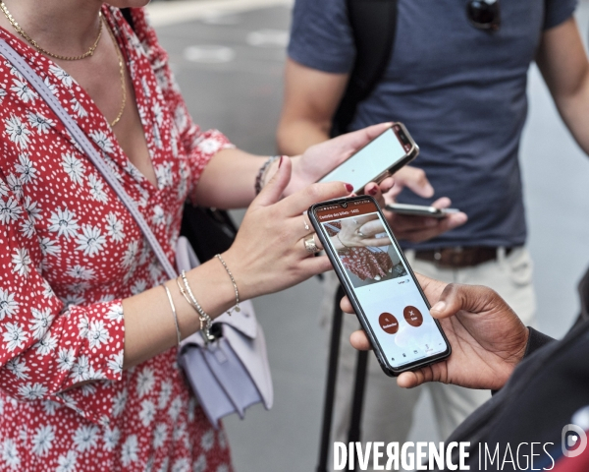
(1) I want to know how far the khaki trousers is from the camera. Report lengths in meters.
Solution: 1.57 meters
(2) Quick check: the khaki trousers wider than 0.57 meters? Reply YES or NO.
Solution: NO
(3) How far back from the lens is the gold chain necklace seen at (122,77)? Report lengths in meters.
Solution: 1.23 meters
